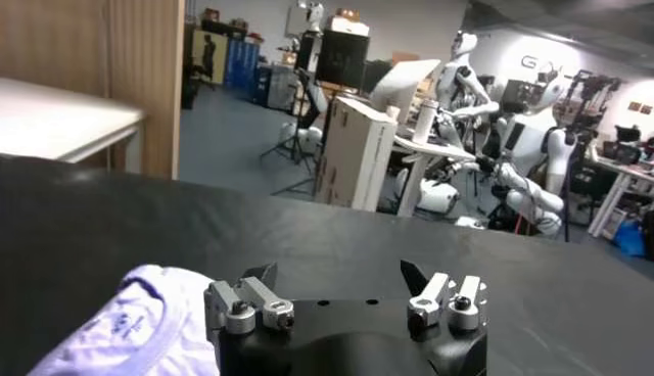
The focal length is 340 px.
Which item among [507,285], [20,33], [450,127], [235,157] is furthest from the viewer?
[235,157]

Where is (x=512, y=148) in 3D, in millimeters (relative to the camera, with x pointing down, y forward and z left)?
(-235, 1941, -1077)

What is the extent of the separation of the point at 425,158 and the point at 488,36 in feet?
20.156

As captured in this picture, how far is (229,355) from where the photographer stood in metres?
0.145

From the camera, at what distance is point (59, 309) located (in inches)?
11.86

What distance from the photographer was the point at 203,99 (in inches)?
222.83

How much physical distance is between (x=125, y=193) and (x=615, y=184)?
404.3 cm

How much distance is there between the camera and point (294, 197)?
2668 mm

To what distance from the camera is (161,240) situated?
1.421 ft

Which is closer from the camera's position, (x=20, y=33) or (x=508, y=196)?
(x=20, y=33)

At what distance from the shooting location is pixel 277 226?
0.532 metres

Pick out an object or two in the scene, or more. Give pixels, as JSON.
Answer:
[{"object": "shirt", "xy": [134, 321]}]

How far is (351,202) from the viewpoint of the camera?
57.52 inches

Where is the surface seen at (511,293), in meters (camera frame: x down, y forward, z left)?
(0.158, 0.503, -0.278)

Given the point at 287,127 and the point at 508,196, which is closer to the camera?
the point at 508,196

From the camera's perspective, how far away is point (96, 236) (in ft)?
1.343

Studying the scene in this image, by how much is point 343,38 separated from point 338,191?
1.078 m

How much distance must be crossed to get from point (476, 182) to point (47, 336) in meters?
4.521
